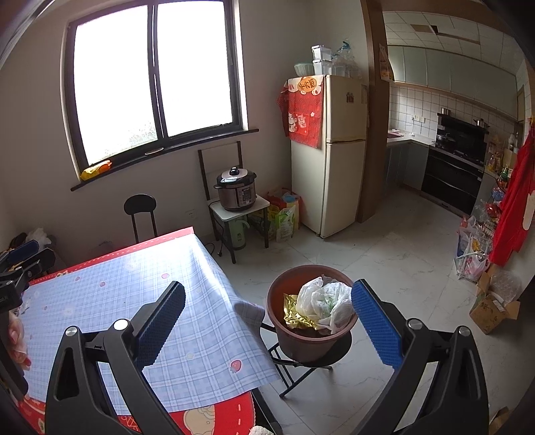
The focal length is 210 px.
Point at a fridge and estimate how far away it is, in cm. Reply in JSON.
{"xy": [338, 150], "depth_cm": 140.5}
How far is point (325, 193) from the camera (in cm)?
157.7
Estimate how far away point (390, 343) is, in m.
0.066
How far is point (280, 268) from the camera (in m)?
1.571
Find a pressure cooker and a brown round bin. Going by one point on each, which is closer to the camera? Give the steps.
Pressure cooker: pixel (235, 190), depth: about 137.3 cm
Brown round bin: pixel (277, 301), depth: about 56.1 cm
Depths: 56.1 < 137.3
Closer: brown round bin
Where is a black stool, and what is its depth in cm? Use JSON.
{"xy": [140, 204], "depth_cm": 108.2}
